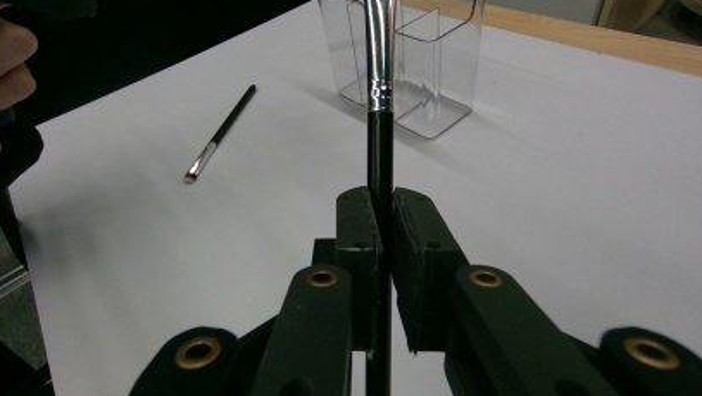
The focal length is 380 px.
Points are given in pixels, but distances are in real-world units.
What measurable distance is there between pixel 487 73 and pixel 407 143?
0.422 feet

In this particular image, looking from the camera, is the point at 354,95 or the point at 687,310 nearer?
the point at 687,310

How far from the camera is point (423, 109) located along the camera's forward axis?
0.965 ft

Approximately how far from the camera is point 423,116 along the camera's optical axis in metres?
0.30

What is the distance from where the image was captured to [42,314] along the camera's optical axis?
0.819 feet

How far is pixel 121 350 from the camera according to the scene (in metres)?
0.22

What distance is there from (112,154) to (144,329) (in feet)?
0.71

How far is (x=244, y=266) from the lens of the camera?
0.25 m

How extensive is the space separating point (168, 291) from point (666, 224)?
31.6cm

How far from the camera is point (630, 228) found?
228 mm

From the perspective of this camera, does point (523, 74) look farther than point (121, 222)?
Yes

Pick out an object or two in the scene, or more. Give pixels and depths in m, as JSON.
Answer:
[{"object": "black brush", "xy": [380, 111], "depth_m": 0.086}]

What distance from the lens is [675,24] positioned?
1476mm

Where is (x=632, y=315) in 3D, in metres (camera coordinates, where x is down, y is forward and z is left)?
(0.061, 0.193, -0.145)

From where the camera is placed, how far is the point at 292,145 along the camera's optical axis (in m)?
0.34

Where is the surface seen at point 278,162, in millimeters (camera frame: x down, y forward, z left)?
(-31, 322, 62)

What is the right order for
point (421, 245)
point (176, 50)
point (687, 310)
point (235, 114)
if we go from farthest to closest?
point (176, 50) → point (235, 114) → point (687, 310) → point (421, 245)

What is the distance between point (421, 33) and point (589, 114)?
0.15 m
